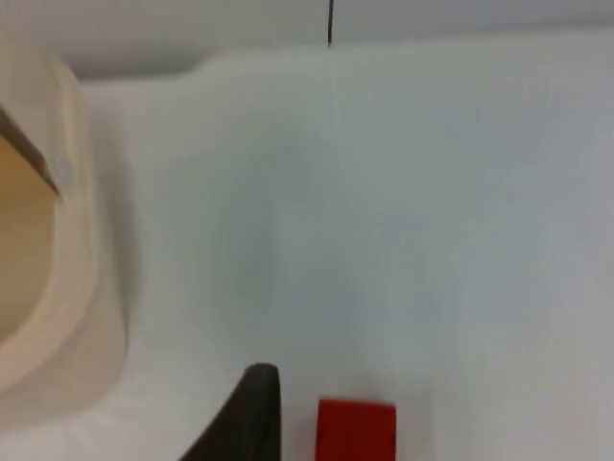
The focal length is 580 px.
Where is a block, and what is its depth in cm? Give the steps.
Location: (355, 428)
Edge pixels: (317, 429), (395, 429)
Apparent size = 395 − 317 = 78 px
True size ≈ 4.8 cm
Distance = focal length × true size ÷ apparent size = 580 × 4.8 ÷ 78 = 35.7 cm
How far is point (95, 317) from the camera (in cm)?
34.2
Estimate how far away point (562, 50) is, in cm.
59.5
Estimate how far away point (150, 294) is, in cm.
45.8
